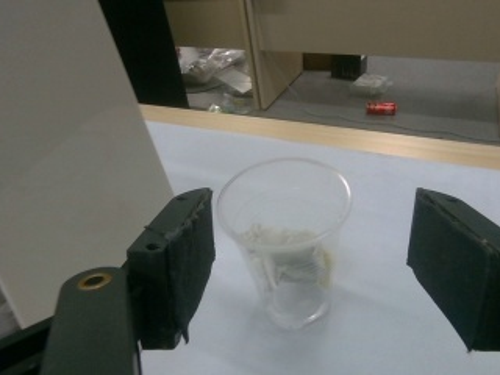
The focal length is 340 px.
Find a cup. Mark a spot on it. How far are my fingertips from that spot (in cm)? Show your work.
Where the fingertips would meet: at (307, 207), depth ≈ 11.2 cm
Cup: at (285, 199), depth ≈ 21.1 cm
Forward = object depth - fingertip depth = 21.1 - 11.2 = 9.9 cm
Right of the fingertips ≈ -0.6 cm
Down from the fingertips ≈ 0.1 cm
Distance = sqrt(forward^2 + right^2 + down^2) = sqrt(9.9^2 + (-0.6)^2 + 0.1^2) = 9.9 cm
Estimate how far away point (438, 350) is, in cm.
20.3
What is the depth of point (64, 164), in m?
0.149
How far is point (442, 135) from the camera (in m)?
1.479
